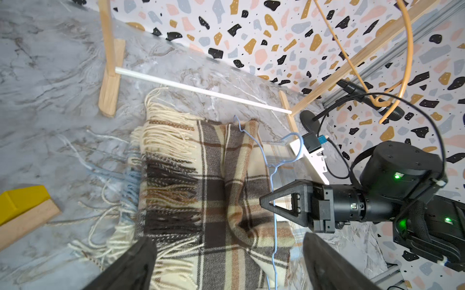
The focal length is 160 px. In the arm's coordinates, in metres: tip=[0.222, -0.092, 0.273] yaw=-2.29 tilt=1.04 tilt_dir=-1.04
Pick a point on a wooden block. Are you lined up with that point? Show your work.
Wooden block: pixel (37, 215)
Where the gripper would land if lowered vertically: (166, 243)
Offset right in the image ≈ -0.178 m
Offset up in the image ≈ 0.034 m
Image right, in the arm's axes = (cos(yaw), sin(yaw)) = (cos(-2.29), sin(-2.29)) = (-0.659, -0.752)
Image up, in the arm's axes = (-sin(yaw), cos(yaw)) = (0.752, -0.659)
Move = offset right · image right + offset up · image up = -0.178 · (-0.659, -0.752) + 0.034 · (0.752, -0.659) = (0.143, 0.111) m
New position = tip + move = (0.222, -0.092) + (0.143, 0.111) = (0.365, 0.019) m
Length of the move = √(0.143² + 0.111²) = 0.181 m
Lined up (within 0.02 m)? 0.181 ≥ 0.02, so no
